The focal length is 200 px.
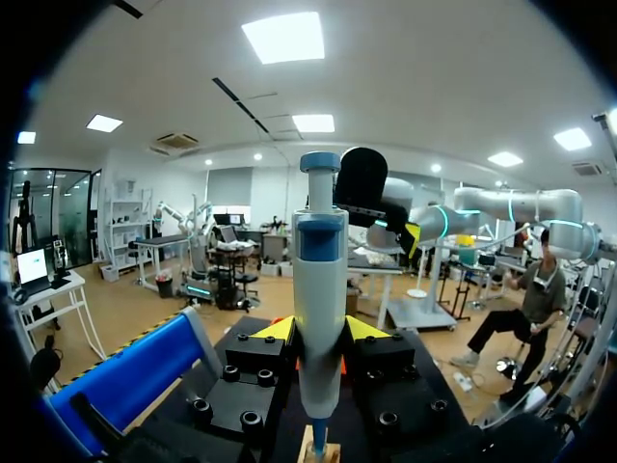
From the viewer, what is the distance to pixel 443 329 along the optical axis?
6.241ft

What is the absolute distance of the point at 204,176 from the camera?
559.6cm

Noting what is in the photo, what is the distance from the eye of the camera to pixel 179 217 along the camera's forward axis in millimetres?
2231

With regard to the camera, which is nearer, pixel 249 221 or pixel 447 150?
pixel 447 150

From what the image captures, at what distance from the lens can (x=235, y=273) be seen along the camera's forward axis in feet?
8.604

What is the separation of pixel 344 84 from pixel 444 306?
3.226m

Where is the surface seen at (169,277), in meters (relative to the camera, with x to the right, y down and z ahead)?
(-2.073, 0.499, 2.268)

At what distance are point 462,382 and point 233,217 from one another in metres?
5.843

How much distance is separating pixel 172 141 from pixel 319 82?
118.06 inches

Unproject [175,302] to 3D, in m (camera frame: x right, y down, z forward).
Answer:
(-1.890, 0.809, 2.155)

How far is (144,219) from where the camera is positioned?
3363 mm

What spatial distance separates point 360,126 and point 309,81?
1.363m

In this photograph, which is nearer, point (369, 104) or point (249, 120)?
point (369, 104)

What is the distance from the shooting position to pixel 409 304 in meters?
2.493

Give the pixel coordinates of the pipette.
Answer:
(319, 269)

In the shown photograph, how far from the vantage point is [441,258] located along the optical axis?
7.052ft

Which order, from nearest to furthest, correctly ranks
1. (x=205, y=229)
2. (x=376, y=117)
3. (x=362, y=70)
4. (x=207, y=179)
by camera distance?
(x=362, y=70) < (x=376, y=117) < (x=205, y=229) < (x=207, y=179)

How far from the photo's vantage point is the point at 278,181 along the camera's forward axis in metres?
5.332
